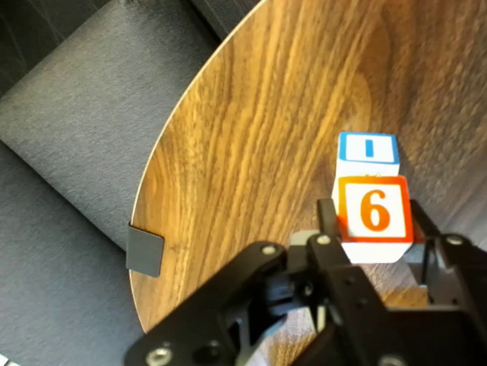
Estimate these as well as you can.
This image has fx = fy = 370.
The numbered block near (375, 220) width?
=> around 2.9 cm
